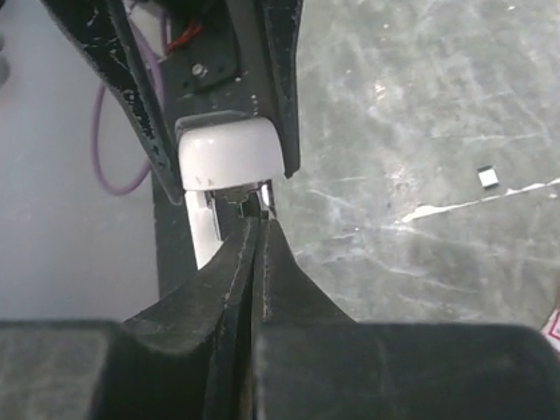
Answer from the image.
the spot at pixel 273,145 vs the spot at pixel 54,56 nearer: the spot at pixel 273,145
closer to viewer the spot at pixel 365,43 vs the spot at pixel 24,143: the spot at pixel 365,43
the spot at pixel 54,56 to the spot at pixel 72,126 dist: 10.3 cm
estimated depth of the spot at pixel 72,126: 55.6 cm
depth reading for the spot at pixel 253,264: 11.0 cm
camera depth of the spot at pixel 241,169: 14.0 cm
